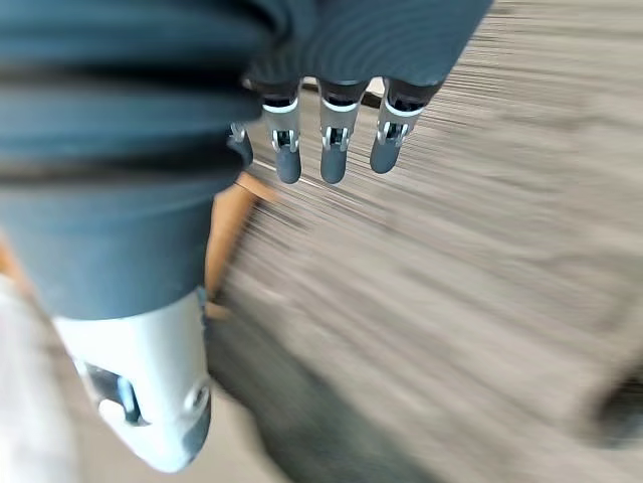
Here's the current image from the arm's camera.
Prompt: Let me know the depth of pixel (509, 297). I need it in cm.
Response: 51.9 centimetres

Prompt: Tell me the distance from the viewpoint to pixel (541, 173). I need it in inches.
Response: 20.9 inches

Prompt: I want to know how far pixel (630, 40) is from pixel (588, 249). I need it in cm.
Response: 37.4 centimetres

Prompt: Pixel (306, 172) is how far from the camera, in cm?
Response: 87.1 centimetres

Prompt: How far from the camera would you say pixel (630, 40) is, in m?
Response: 0.494 metres

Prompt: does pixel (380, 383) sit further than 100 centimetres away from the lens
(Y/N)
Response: N

